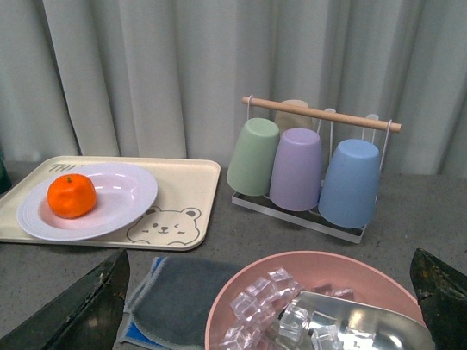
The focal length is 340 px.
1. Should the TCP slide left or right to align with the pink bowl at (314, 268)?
right
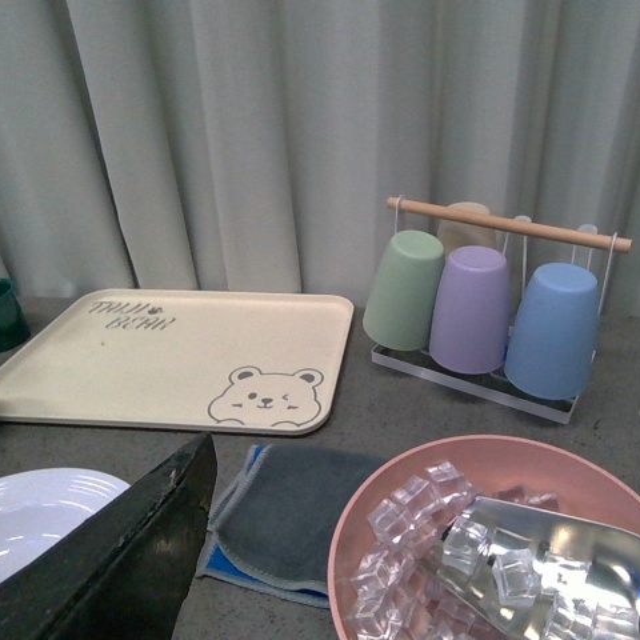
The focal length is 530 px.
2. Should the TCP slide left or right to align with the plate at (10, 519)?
left
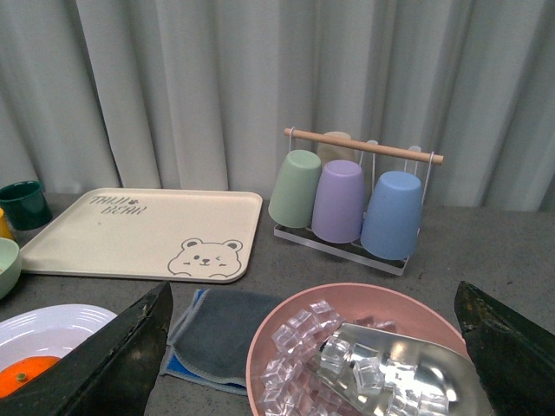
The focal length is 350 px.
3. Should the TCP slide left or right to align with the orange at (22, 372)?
left
